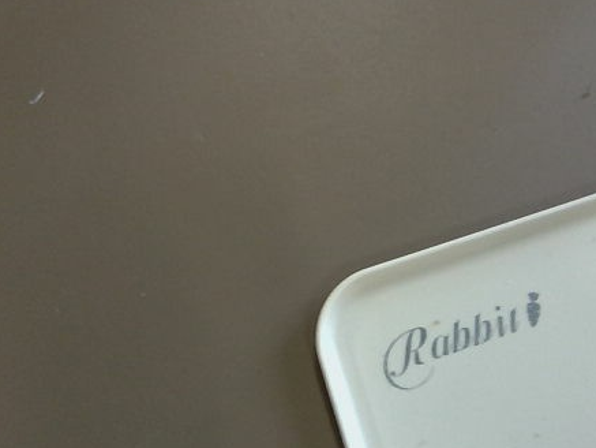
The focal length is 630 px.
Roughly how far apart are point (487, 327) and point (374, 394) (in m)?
0.067

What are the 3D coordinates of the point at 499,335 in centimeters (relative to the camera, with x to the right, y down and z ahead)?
(10.3, 5.7, 32.1)

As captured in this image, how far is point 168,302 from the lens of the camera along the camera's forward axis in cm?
33.0

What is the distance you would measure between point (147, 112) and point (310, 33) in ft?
0.332

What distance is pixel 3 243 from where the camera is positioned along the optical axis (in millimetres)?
337

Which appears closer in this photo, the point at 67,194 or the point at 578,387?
the point at 578,387

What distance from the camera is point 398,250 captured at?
33.1 centimetres

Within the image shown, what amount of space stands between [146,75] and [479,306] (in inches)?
8.63

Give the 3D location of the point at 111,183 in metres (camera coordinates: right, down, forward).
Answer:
(-0.100, -0.022, 0.342)

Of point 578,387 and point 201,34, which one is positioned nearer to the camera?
point 578,387

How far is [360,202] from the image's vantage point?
1.104 ft

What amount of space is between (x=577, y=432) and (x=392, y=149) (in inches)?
6.73

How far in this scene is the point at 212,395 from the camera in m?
0.321

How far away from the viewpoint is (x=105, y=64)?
0.354m

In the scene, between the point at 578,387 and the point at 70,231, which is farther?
the point at 70,231

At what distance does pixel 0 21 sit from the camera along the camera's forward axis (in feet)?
1.182

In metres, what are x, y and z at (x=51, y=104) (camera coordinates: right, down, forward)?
(-0.136, -0.066, 0.350)

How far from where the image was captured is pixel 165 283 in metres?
0.331

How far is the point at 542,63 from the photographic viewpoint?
1.142 ft

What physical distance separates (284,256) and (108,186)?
10.2cm

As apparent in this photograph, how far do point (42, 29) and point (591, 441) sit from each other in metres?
0.365
